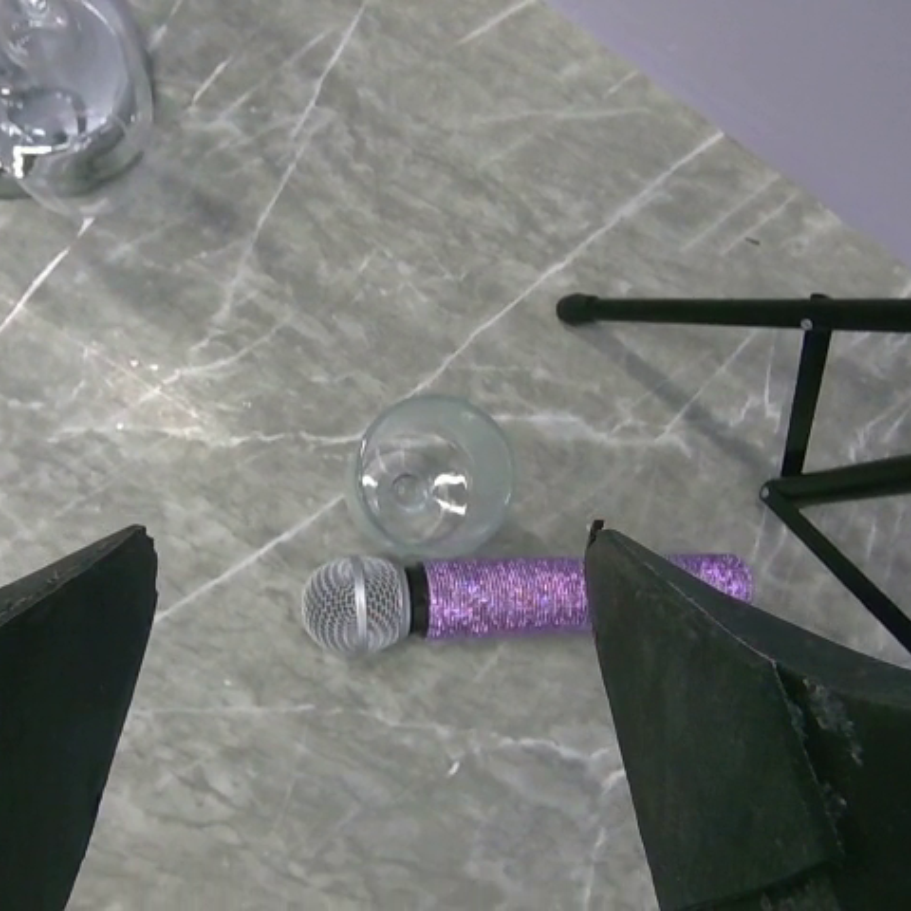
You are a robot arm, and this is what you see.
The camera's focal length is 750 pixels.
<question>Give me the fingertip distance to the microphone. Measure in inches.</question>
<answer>8.5 inches.</answer>
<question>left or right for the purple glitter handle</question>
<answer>Right.</answer>
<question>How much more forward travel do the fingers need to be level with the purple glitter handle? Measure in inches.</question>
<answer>4.0 inches.</answer>
